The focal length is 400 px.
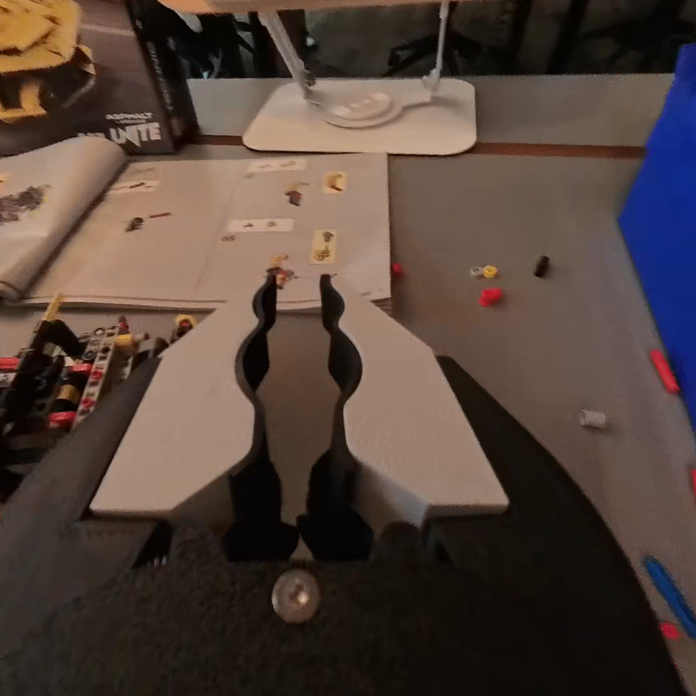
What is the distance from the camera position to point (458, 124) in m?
0.39

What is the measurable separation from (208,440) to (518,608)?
0.05 metres

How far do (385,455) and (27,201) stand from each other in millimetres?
398

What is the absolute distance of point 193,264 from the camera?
0.28m

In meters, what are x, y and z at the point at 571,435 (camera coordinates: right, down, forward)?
(0.102, 0.040, 0.206)

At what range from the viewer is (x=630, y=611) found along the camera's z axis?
0.06 meters

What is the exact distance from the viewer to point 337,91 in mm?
434

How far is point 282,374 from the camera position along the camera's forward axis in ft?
0.74

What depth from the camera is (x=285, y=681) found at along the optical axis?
45 mm

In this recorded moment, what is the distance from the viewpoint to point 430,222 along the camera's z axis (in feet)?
0.99

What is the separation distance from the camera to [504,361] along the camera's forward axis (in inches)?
9.05

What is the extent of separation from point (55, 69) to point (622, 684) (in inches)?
19.47

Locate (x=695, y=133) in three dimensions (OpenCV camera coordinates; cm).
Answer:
(16.7, -10.7, 21.0)

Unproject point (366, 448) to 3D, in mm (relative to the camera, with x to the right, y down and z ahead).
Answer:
(2, 18, 75)

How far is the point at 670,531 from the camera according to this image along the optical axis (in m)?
0.18
